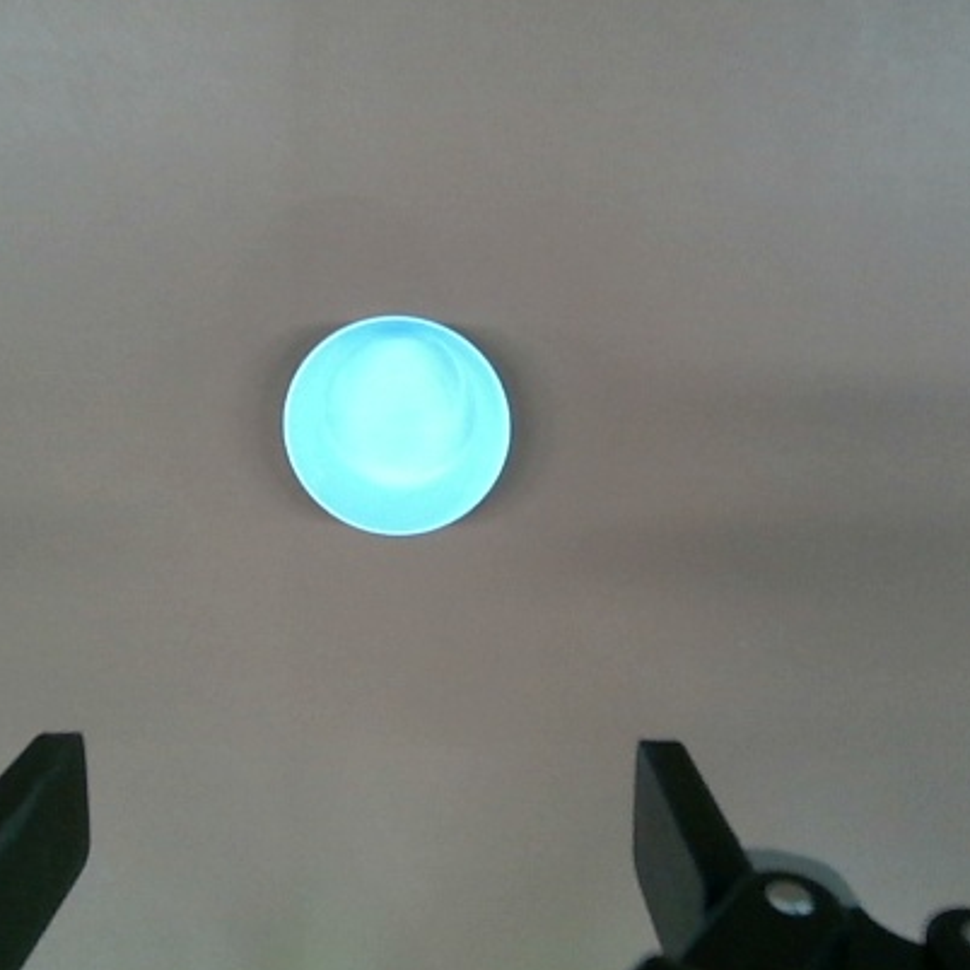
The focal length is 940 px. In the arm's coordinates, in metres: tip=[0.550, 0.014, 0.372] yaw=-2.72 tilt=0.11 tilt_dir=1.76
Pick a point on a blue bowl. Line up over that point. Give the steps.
Blue bowl: pixel (394, 404)
Where the gripper would land: (422, 376)
Error right in the picture ≈ -0.016 m
Error up in the picture ≈ -0.016 m
Picture right, in the arm's axes = (cos(yaw), sin(yaw)) = (cos(-2.72), sin(-2.72)) = (-0.912, -0.409)
Picture up, in the arm's axes = (-sin(yaw), cos(yaw)) = (0.409, -0.912)
Move = error right × picture right + error up × picture up = -0.016 × (-0.912, -0.409) + (-0.016) × (0.409, -0.912) = (0.008, 0.021) m
Target = tip + move = (0.550, 0.014) + (0.008, 0.021) = (0.558, 0.035) m
Distance to move = √(0.008² + 0.021²) = 0.022 m
Already lined up (within 0.02 m)? 0.022 ≥ 0.02, so no
